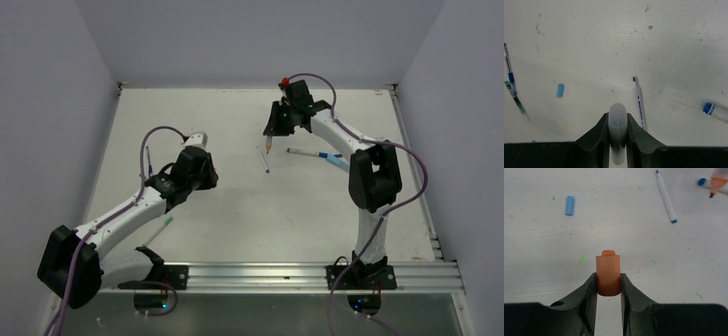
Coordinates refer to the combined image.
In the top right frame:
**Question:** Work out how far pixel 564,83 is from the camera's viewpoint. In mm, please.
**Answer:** I'd say 334 mm.

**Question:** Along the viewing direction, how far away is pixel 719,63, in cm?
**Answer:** Around 18 cm.

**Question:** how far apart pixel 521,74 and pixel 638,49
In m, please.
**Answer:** Just about 0.35 m.

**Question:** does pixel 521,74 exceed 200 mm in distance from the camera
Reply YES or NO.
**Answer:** YES.

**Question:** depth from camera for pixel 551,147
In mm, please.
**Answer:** Maybe 38 mm.

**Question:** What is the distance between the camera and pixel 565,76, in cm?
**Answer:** The depth is 33 cm.

